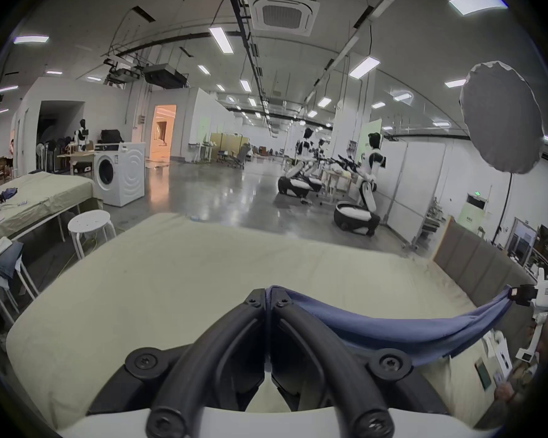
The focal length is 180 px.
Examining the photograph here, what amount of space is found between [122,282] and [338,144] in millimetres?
6350

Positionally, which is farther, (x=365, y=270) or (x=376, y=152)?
(x=376, y=152)

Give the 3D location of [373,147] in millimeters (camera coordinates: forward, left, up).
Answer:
(2231, -1508, 1062)

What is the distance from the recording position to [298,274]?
681 mm

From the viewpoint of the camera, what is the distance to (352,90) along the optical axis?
15.335 feet

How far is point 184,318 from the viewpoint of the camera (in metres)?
0.382

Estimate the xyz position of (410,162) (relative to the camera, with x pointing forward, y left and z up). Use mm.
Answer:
(2548, -2591, 1052)

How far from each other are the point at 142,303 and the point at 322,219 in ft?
9.354

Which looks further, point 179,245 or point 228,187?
point 228,187

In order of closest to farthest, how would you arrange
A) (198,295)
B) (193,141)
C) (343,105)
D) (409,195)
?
(198,295) < (409,195) < (343,105) < (193,141)

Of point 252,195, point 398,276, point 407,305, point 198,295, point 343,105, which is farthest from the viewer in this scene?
point 343,105

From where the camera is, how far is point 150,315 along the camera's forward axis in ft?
1.138

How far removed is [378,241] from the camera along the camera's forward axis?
7.991ft

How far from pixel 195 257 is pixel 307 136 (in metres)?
3.744

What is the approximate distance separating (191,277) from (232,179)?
14.712 ft

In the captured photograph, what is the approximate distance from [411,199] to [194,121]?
23.938 feet

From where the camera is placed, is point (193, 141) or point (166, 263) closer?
point (166, 263)

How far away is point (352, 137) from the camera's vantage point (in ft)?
17.225

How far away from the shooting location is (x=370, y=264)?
84.0 cm

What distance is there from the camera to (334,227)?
269.0 centimetres

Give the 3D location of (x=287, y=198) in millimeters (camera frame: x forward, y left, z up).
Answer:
(3813, -305, 456)

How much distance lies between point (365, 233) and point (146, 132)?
326.13 inches

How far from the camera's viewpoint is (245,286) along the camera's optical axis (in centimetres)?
55.9
